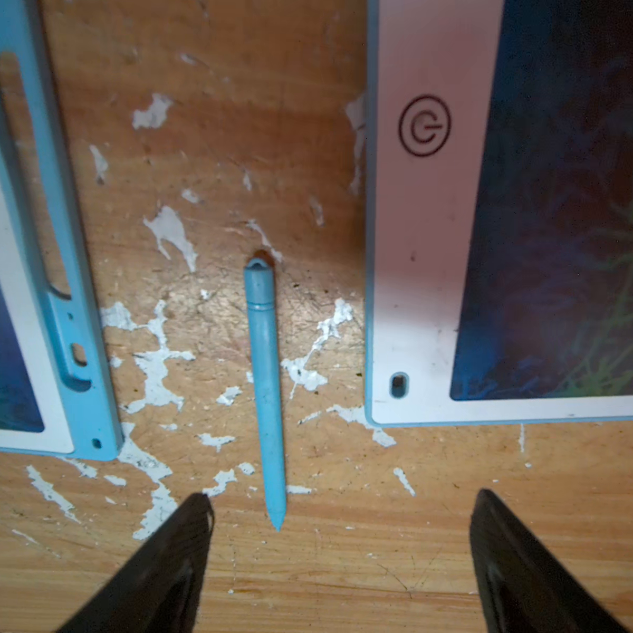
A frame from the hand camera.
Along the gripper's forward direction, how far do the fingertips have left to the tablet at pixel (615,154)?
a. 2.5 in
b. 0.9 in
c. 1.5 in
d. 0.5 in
c
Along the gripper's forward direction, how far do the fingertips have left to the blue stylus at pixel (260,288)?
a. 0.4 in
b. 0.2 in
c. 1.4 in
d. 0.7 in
c
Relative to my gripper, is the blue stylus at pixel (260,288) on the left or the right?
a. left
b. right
a
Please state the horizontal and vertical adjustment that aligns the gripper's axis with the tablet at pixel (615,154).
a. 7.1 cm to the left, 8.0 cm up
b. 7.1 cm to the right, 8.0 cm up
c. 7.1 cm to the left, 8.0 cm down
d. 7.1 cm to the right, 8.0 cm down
b
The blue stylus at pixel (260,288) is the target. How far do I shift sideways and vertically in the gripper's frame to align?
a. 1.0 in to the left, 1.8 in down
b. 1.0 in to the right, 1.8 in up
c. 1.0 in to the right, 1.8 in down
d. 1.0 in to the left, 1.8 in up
d
